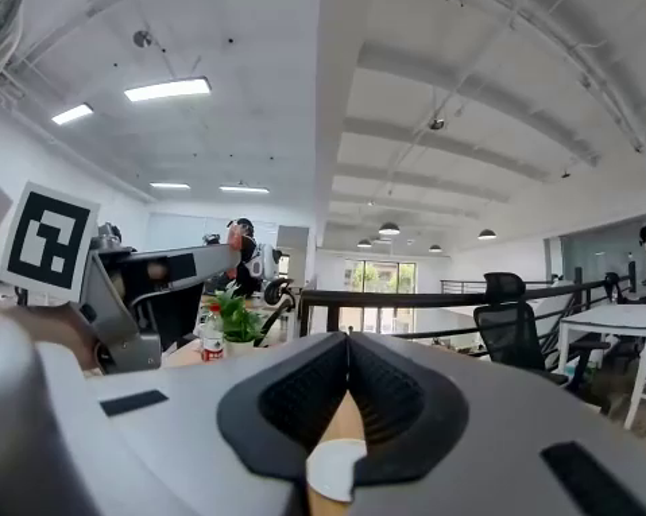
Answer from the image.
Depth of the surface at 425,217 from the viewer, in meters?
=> 6.038 meters.
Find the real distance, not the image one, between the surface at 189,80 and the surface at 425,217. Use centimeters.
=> I'd say 662.5 centimeters.
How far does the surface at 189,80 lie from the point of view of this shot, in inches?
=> Looks like 55.3 inches.
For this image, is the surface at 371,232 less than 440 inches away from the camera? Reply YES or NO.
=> YES
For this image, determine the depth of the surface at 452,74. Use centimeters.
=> 166.3 centimeters or so.
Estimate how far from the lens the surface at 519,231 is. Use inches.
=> Around 162.1 inches.
